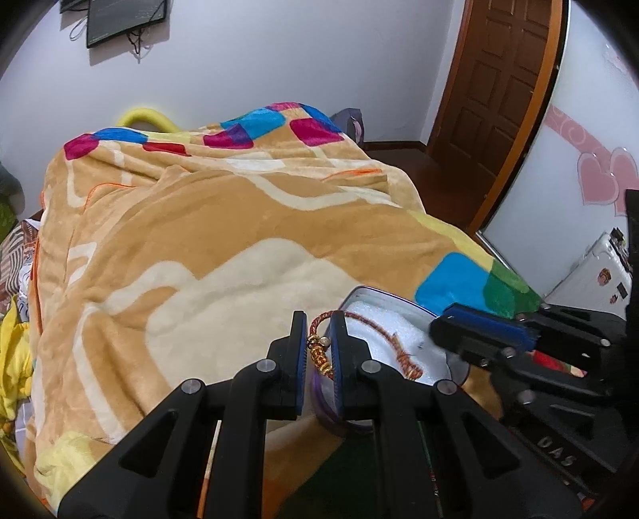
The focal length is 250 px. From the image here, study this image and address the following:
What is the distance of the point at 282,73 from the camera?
3.366 feet

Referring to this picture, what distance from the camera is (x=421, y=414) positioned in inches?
2.48

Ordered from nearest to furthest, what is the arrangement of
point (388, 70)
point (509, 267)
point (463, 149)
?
point (509, 267) < point (388, 70) < point (463, 149)

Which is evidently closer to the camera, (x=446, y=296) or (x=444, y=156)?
(x=446, y=296)

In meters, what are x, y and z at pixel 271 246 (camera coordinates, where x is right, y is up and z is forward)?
(-0.043, 0.010, 0.216)

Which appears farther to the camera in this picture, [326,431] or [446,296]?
[446,296]

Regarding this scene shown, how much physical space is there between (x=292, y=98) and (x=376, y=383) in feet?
4.790

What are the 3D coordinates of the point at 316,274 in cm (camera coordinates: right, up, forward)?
(-0.3, -1.5, 21.2)

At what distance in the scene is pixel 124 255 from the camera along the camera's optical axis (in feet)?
0.592

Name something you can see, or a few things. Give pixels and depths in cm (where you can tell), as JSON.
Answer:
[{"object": "red braided bracelet", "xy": [407, 363]}, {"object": "tan fleece blanket", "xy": [224, 240], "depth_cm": 20.6}, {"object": "open purple-rimmed jewelry box", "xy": [383, 310], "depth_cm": 17.2}, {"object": "wooden door", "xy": [499, 92], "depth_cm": 103.5}]

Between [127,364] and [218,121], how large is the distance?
130.2 centimetres

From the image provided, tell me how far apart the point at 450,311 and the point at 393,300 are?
0.050m

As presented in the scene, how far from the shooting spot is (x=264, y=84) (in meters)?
1.037

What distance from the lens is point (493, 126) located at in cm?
121.1

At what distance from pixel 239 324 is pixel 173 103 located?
125.2cm

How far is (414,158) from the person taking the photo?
5.898 ft

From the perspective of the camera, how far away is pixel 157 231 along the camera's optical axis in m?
0.194

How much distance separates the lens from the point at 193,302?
17.6 cm
